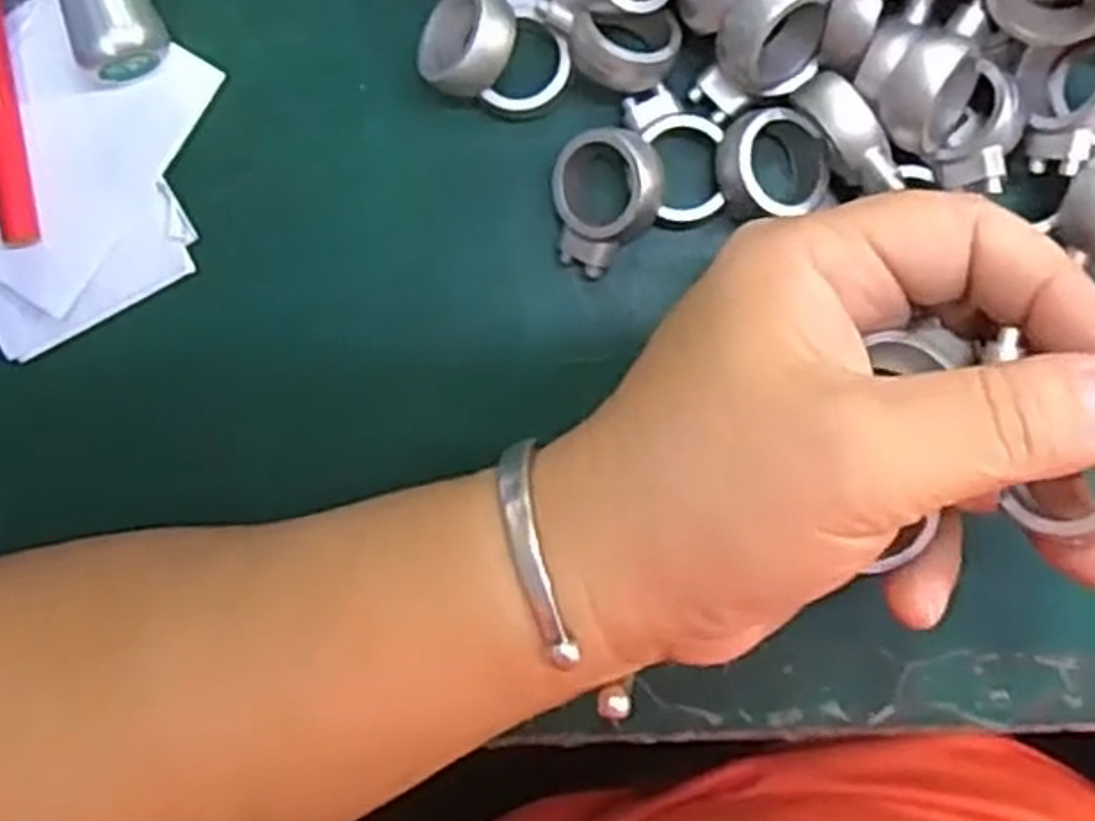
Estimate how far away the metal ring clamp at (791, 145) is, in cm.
25.1
